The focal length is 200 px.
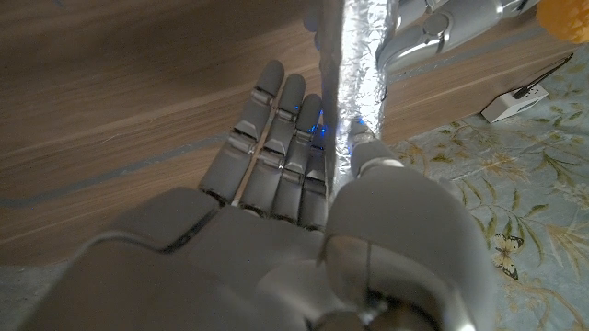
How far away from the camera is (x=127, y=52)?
208mm

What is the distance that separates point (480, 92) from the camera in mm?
550

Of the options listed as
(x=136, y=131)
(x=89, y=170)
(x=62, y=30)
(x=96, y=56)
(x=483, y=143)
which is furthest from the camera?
(x=483, y=143)

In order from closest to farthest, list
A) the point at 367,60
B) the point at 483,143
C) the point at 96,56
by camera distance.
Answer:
the point at 367,60, the point at 96,56, the point at 483,143

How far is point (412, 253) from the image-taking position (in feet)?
0.16

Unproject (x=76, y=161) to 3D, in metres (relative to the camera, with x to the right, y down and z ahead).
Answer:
(-0.318, -0.015, 0.293)

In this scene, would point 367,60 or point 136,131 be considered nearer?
point 367,60

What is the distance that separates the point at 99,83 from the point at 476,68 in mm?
661

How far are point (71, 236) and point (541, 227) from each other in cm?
100.2

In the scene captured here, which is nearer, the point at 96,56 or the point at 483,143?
the point at 96,56

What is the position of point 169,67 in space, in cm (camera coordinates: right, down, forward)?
(-14.7, -11.1, 23.3)

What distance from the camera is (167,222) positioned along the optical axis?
6.4 centimetres

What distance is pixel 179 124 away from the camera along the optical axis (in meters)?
0.30

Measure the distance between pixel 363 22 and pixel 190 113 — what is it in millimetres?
260

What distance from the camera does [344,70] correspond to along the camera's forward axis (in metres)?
0.12

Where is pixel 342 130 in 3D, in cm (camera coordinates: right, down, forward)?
(2.9, -2.5, 13.2)

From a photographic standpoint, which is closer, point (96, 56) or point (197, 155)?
point (96, 56)

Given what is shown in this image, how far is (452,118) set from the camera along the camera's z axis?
2.046 feet

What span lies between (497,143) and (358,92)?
68.7 cm

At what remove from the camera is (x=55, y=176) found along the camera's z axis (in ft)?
0.98

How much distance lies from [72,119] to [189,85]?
140 millimetres

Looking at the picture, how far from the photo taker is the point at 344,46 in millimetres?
120

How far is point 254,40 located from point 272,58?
3.2 centimetres
